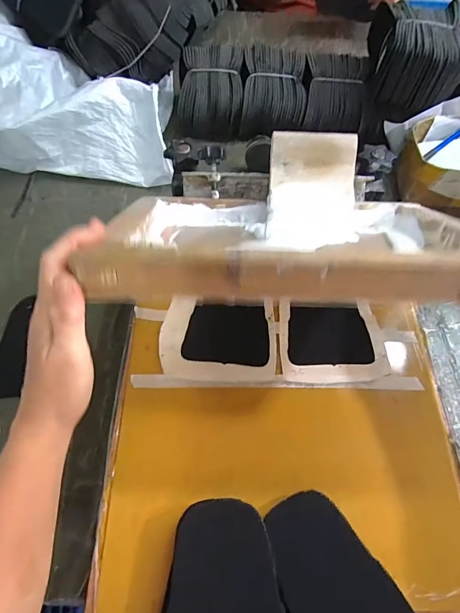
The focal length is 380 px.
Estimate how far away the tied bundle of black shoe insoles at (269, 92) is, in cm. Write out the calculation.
Edges: (269, 46), (269, 136)
True span ≈ 16.8 cm
Span in pixels = 136 - 46 = 90 px
Depth = focal length × true span / span in pixels = 380 × 16.8 / 90 = 70.9 cm
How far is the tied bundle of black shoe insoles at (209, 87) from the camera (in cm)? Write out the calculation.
Edges: (209, 45), (209, 140)
True span ≈ 17.8 cm
Span in pixels = 140 - 45 = 95 px
Depth = focal length × true span / span in pixels = 380 × 17.8 / 95 = 71.2 cm
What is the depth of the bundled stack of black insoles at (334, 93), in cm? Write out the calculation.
Edges: (333, 54), (333, 132)
True span ≈ 14.4 cm
Span in pixels = 132 - 54 = 78 px
Depth = focal length × true span / span in pixels = 380 × 14.4 / 78 = 70.2 cm
